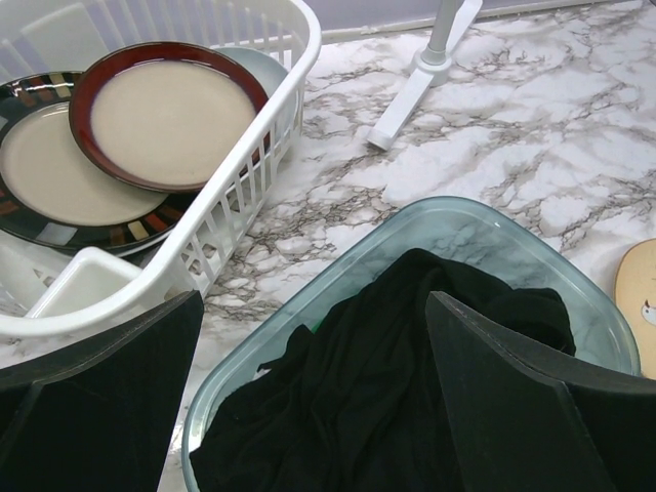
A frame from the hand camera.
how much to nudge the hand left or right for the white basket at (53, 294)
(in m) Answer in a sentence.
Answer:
The lateral move that lines the hand up with the white basket at (53, 294) is 0.210 metres left.
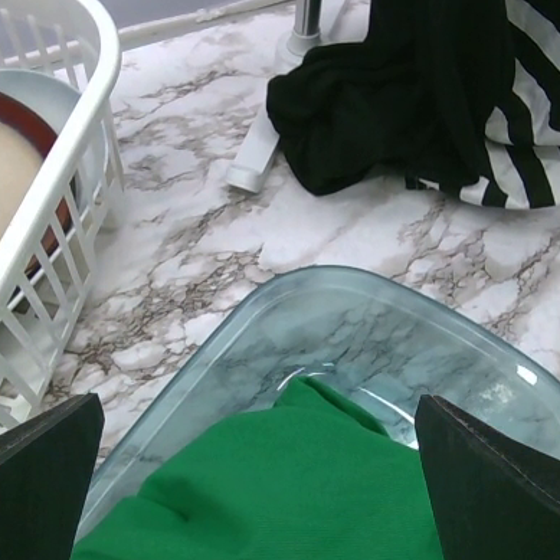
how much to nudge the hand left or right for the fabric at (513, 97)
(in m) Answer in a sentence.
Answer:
The lateral move that lines the hand up with the fabric at (513, 97) is 0.204 metres right.
